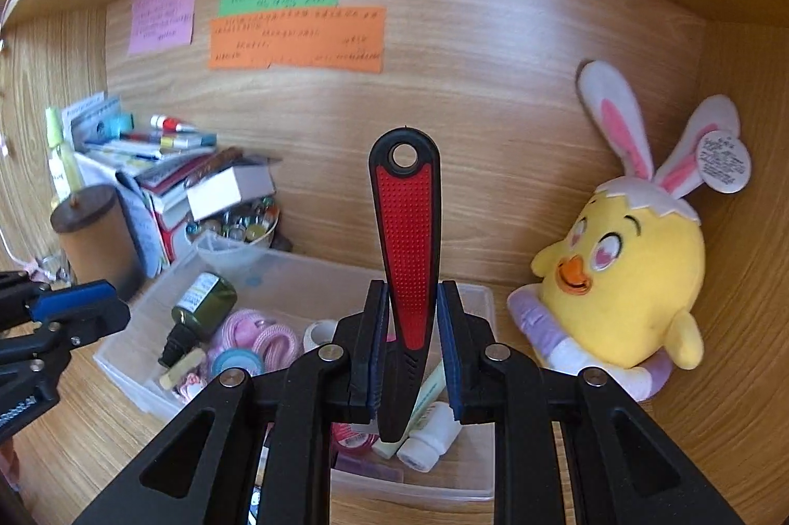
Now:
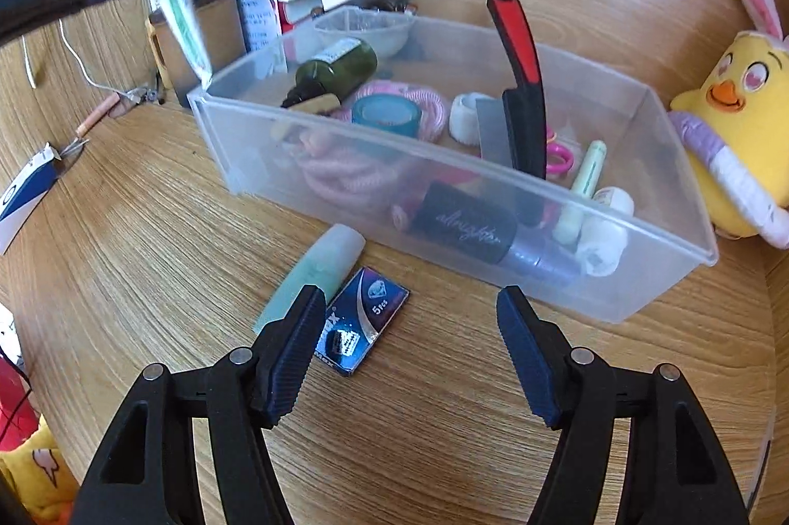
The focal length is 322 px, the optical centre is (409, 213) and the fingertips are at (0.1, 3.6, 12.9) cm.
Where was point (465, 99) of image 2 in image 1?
[314, 330]
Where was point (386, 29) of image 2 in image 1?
[246, 246]
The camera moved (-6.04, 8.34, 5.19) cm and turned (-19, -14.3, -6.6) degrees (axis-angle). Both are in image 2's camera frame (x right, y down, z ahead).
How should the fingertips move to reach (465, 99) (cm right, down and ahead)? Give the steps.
Match in image 1: (314, 330)
Lens distortion: too large to triangulate
Estimated depth ≈ 22.1 cm
Right of the camera ≈ 4.1 cm
Down from the camera ≈ -8.3 cm
From the fingertips = (right, down, depth) - fingertips = (4.1, -8.3, 22.1) - (0.1, 3.6, 12.9) = (4.0, -11.9, 9.2) cm
If I closed now, would that point be between the fingertips? no
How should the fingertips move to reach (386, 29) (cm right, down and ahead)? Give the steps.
Match in image 1: (246, 246)
Lens distortion: too large to triangulate
Estimated depth ≈ 22.9 cm
Right of the camera ≈ -1.8 cm
Down from the camera ≈ -14.8 cm
From the fingertips = (right, down, depth) - fingertips = (-1.8, -14.8, 22.9) - (0.1, 3.6, 12.9) = (-1.9, -18.4, 10.0) cm
If I closed now, would that point be between the fingertips? no
